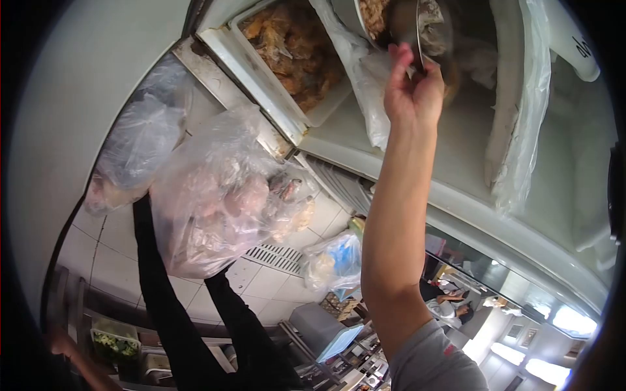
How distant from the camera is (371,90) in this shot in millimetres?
312

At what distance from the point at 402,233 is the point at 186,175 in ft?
1.70

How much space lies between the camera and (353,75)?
29.2cm

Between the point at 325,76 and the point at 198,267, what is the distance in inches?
30.41

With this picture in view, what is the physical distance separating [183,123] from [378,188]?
0.61 meters

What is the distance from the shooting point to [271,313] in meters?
1.44

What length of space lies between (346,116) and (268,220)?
56.3 centimetres

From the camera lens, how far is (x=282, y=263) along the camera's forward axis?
128.8 cm

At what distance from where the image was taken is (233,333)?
21.55 inches

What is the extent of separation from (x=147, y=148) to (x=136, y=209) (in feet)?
0.90

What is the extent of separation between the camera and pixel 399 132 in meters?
0.21

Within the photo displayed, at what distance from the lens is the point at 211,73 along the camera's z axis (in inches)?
17.43

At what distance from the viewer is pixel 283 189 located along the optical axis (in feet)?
2.93

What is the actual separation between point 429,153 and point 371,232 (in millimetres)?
125

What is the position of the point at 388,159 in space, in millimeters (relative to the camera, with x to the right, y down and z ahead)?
(85, -40, 226)

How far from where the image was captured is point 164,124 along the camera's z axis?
42.1 centimetres

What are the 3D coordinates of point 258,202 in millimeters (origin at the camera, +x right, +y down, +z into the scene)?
(-240, 39, 799)

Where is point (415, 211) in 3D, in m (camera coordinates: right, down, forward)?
(0.119, 0.022, 0.222)

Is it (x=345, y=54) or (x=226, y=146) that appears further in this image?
(x=226, y=146)
